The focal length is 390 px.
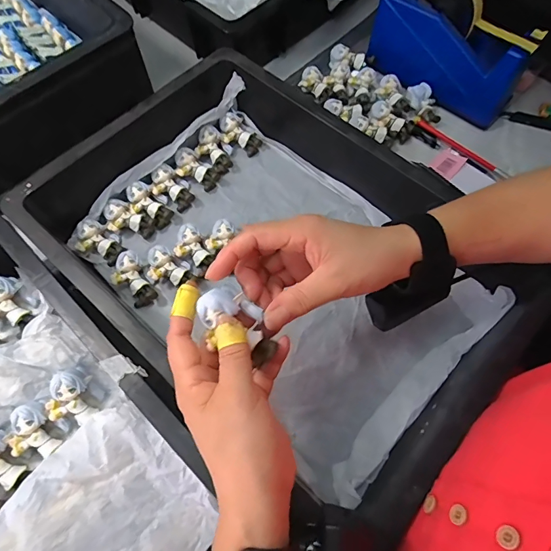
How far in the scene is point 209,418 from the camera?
21.9 cm

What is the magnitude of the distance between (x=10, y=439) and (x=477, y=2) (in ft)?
2.12

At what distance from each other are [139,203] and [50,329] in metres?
0.17

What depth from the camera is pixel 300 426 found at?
36.6cm

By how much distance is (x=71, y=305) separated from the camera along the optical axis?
33.1 cm

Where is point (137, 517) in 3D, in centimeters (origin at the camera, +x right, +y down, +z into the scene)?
(-10.7, 18.7, 29.6)

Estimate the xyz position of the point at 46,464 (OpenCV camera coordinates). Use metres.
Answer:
(-0.179, 0.148, 0.301)

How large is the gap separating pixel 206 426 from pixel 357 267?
14.0 cm

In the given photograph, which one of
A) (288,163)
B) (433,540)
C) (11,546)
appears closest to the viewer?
(433,540)

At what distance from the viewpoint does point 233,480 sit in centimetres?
20.7

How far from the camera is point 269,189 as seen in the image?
0.49 metres

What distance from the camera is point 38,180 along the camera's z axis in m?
0.39

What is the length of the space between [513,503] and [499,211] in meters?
0.20

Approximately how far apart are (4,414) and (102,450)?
10.9 centimetres

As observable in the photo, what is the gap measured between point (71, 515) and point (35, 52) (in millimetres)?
555

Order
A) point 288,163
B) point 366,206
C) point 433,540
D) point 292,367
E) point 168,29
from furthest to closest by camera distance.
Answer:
point 168,29, point 288,163, point 366,206, point 292,367, point 433,540

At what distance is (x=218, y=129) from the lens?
20.17 inches

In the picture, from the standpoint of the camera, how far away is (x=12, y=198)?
1.248 ft

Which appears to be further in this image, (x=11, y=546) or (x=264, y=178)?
(x=264, y=178)

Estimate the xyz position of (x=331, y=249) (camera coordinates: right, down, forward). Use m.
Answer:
(0.039, -0.018, 0.267)

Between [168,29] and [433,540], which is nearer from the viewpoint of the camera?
[433,540]

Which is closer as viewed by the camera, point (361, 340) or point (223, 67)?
point (361, 340)

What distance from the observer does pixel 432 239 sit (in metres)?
0.30
